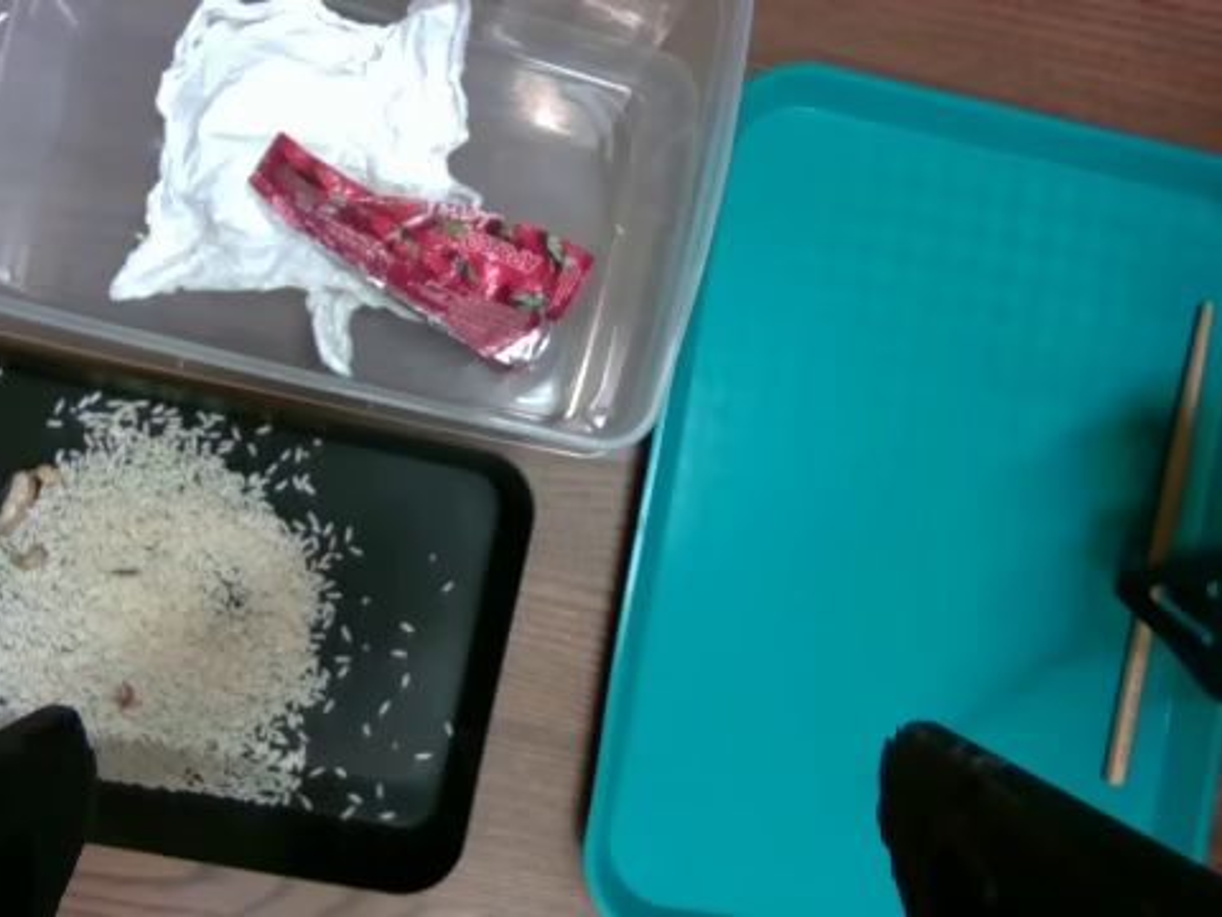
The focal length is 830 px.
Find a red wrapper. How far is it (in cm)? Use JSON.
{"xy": [492, 276], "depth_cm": 33.8}
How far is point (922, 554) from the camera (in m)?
0.397
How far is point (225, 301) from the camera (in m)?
0.362
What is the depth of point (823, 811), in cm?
39.4
